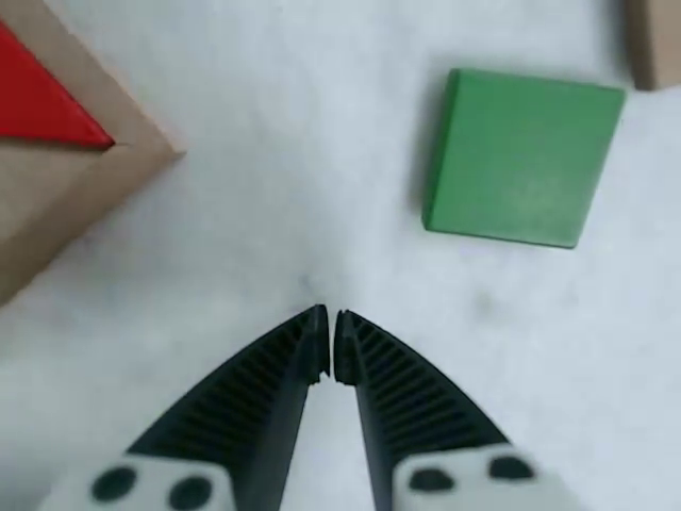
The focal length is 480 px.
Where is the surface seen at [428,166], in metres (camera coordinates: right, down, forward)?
(0.017, -0.021, 0.113)

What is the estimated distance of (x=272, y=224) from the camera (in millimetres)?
118

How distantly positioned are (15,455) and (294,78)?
14.1 cm

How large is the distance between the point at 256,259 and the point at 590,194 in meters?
0.079

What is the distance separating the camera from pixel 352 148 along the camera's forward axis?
11.1 centimetres

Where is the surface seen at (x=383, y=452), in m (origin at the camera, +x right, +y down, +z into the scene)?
(0.005, 0.033, 0.082)

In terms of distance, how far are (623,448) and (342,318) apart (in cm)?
9.7

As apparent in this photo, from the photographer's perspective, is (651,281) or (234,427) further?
(651,281)

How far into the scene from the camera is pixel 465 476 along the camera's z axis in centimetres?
7.3

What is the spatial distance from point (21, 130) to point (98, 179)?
1.8 cm

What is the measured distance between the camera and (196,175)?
0.373 ft

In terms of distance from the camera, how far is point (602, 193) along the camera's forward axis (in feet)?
0.379

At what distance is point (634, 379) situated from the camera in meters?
0.135

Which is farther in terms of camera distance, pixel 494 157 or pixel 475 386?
pixel 475 386

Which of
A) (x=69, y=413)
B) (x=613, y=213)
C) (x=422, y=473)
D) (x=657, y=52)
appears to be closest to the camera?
(x=422, y=473)

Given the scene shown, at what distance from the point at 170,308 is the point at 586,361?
11.4 centimetres

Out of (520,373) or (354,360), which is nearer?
(354,360)

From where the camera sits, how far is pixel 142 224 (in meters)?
0.118

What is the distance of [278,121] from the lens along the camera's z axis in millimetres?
109

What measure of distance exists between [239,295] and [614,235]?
0.314 ft

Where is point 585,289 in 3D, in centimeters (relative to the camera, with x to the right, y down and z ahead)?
(6.0, 0.9, 12.5)

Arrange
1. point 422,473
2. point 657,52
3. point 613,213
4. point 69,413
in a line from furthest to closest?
point 69,413, point 613,213, point 657,52, point 422,473

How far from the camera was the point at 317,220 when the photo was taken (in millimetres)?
118
